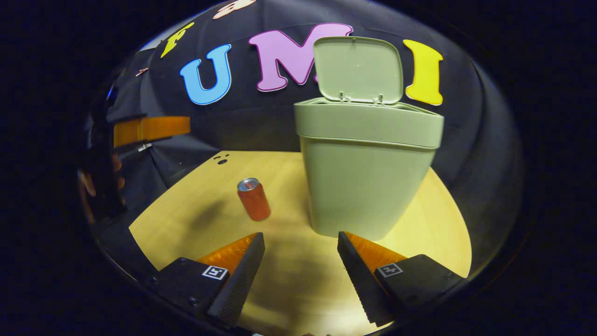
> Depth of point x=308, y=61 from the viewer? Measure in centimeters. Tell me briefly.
Point x=308, y=61 lies at roughly 34.4 cm from the camera.
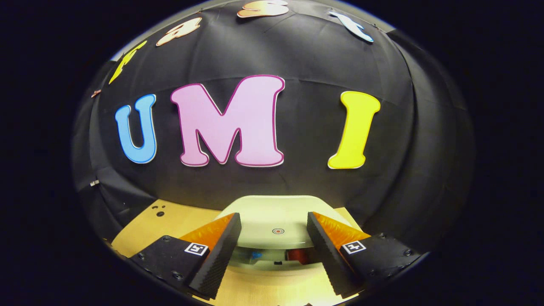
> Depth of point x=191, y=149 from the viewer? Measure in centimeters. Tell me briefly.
Point x=191, y=149 lies at roughly 39.5 cm from the camera.
